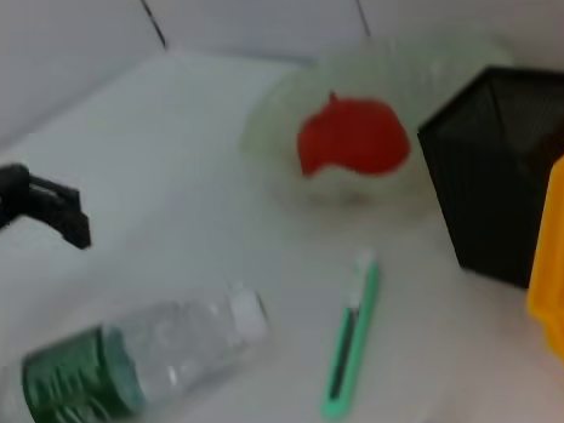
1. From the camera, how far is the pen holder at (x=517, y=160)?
37.1 cm
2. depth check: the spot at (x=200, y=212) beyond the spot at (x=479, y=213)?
yes
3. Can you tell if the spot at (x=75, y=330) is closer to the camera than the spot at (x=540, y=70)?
no
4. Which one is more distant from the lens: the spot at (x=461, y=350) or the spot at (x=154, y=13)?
the spot at (x=154, y=13)
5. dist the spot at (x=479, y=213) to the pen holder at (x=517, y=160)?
5.7 cm
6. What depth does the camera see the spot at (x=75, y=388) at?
43.5 cm
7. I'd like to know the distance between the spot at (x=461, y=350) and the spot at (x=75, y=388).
22.4 cm
